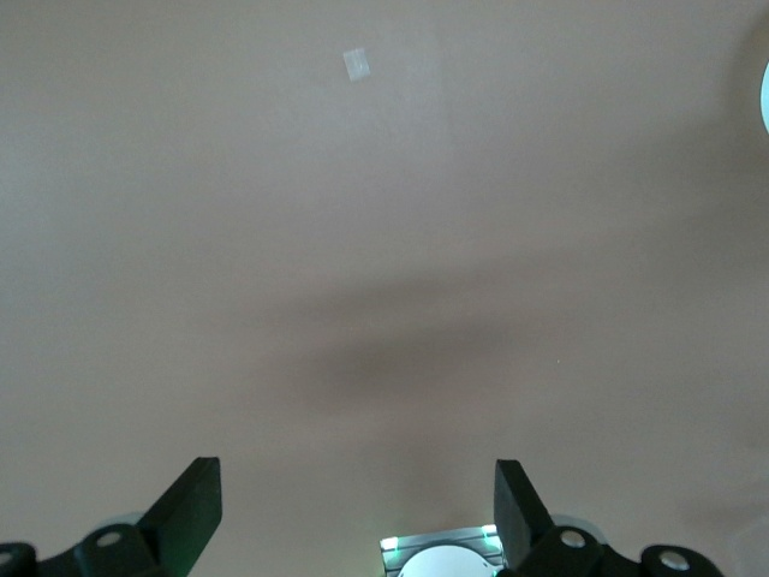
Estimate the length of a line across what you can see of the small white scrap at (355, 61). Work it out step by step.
Physical size ≈ 3.1 cm
Edge pixels: (353, 51), (361, 79)
Size in the image = √((361 - 353)² + (79 - 51)²) = 29 px
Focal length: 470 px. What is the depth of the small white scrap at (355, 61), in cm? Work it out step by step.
Depth = focal length × physical size / size in the image = 470 × 3.1 / 29 = 50.2 cm
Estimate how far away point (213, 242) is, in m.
0.571
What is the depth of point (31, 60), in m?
0.522
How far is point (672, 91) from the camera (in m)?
0.524
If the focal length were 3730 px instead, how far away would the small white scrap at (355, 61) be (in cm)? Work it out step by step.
Depth = focal length × physical size / size in the image = 3730 × 3.1 / 29 = 398.7 cm
